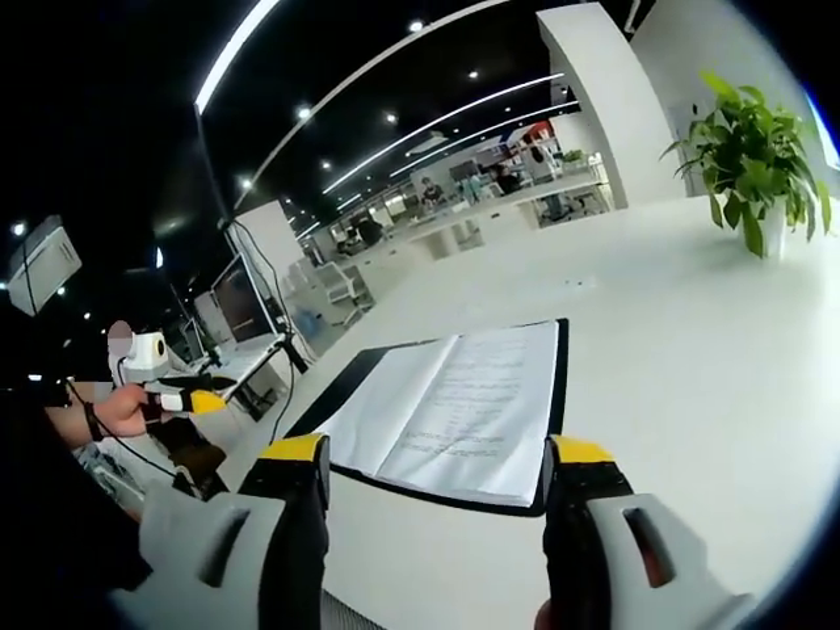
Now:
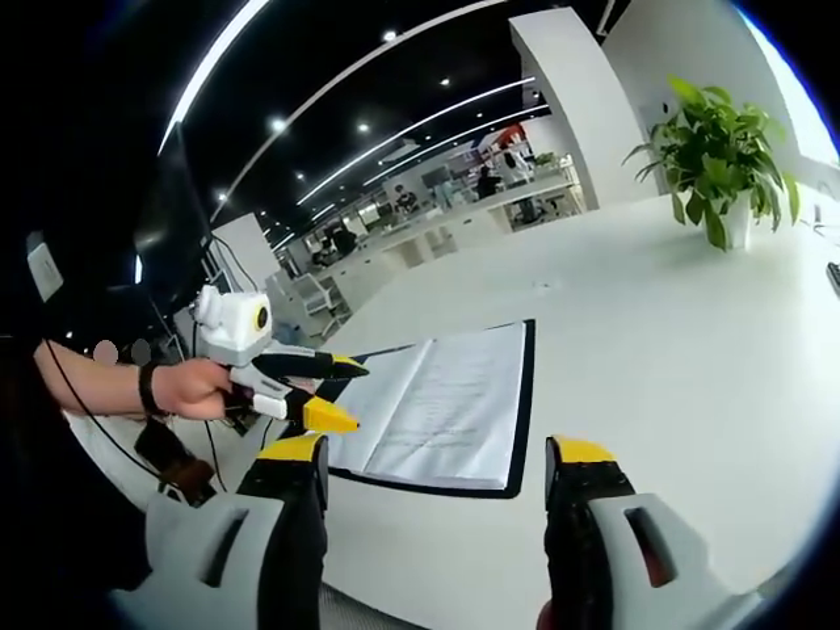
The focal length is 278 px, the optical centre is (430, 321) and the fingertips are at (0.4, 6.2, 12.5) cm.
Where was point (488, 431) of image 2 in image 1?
[516, 441]
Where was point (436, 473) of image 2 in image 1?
[457, 483]
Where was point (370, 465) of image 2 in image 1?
[384, 468]
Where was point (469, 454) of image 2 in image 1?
[494, 465]
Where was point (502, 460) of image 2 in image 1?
[529, 474]
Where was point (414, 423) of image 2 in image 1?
[434, 426]
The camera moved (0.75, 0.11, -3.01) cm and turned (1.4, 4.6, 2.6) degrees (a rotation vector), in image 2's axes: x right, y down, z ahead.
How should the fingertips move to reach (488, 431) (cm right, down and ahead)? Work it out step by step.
In image 1: (516, 441)
Lens distortion: too large to triangulate
Depth: about 29.1 cm
Right of the camera: about 6.6 cm
Down from the camera: about 12.5 cm
Offset = (right, down, depth) - fingertips = (6.6, 12.5, 29.1) - (0.4, 6.2, 12.5) = (6.2, 6.3, 16.6) cm
Between the fingers? no
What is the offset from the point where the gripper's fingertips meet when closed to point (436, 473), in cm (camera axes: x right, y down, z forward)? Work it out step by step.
In image 1: (457, 483)
Lens distortion: too large to triangulate
Depth: about 26.7 cm
Right of the camera: about 0.6 cm
Down from the camera: about 16.4 cm
Offset = (right, down, depth) - fingertips = (0.6, 16.4, 26.7) - (0.4, 6.2, 12.5) = (0.2, 10.2, 14.2) cm
Between the fingers? no
